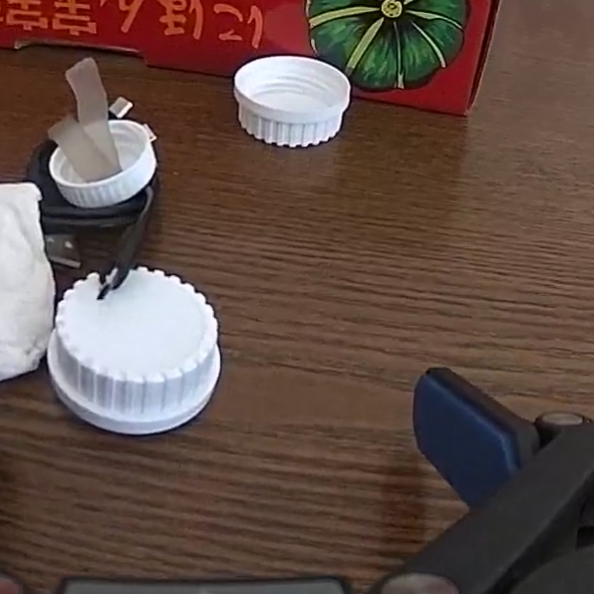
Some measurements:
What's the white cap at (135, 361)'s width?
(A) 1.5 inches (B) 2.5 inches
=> A
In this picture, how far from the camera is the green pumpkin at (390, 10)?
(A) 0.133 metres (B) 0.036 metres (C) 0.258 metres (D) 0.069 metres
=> C
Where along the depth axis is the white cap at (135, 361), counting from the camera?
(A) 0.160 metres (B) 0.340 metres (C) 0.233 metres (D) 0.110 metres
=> A
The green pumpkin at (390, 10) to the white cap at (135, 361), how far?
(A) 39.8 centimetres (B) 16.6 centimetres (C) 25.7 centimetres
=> B
